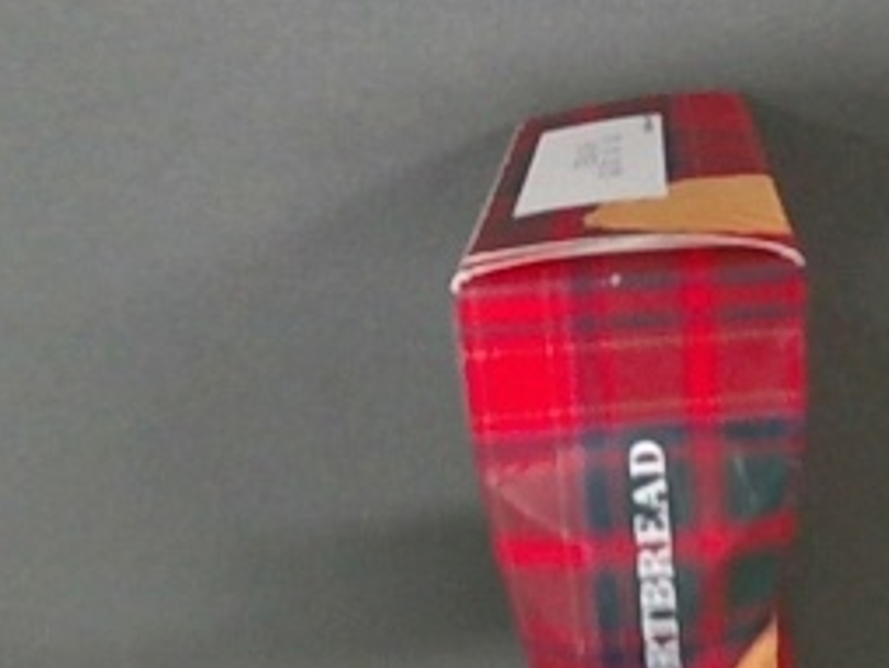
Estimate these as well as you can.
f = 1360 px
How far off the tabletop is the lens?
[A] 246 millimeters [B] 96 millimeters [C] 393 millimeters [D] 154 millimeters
A
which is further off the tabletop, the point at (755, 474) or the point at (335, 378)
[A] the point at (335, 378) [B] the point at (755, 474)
B
